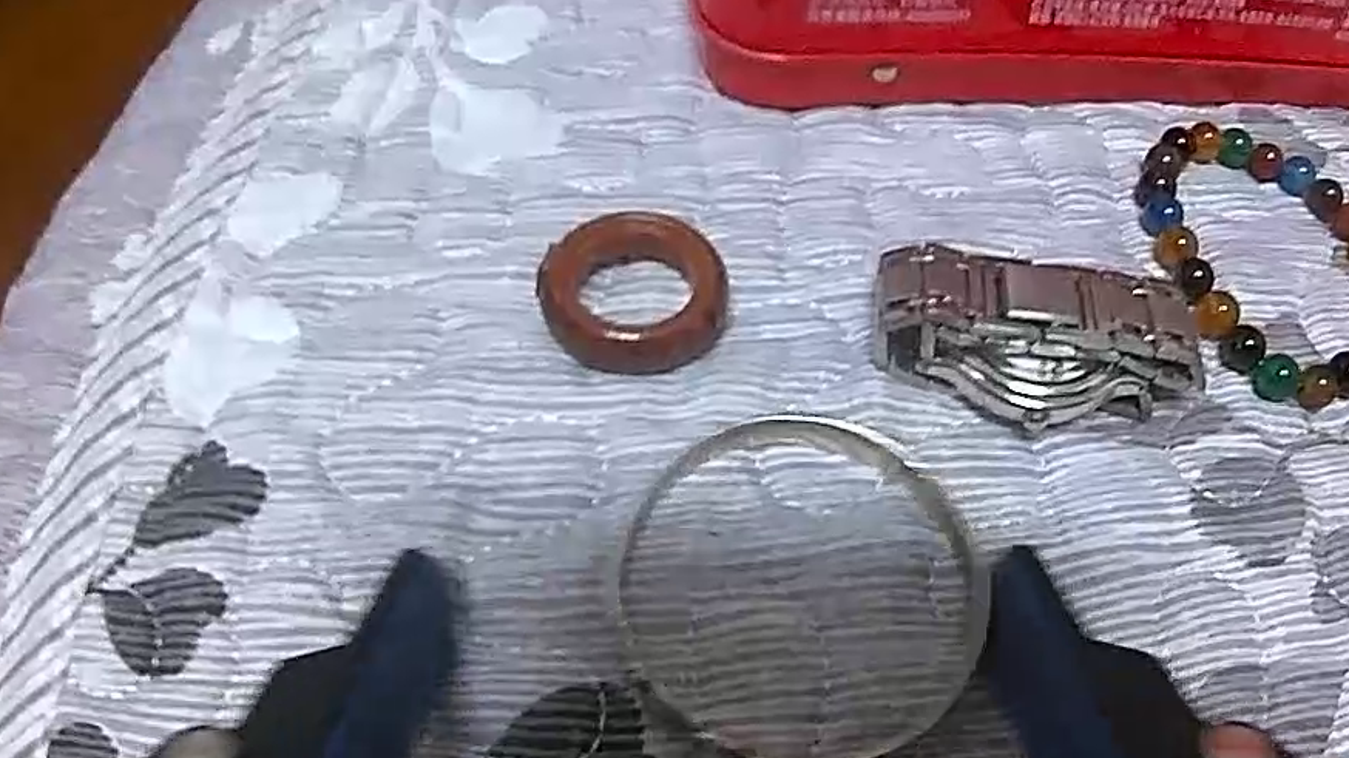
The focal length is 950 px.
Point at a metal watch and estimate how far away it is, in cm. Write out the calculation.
Location: (1037, 345)
Edge pixels: (1025, 431), (1049, 264)
Size in the image = √((1049 - 1025)² + (431 - 264)²) = 169 px
Actual size ≈ 2.5 cm
Distance from the camera = focal length · actual size / size in the image = 950 · 2.5 / 169 = 14.1 cm
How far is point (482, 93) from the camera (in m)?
0.181
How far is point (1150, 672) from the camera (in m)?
0.085
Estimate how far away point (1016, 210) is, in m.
0.166
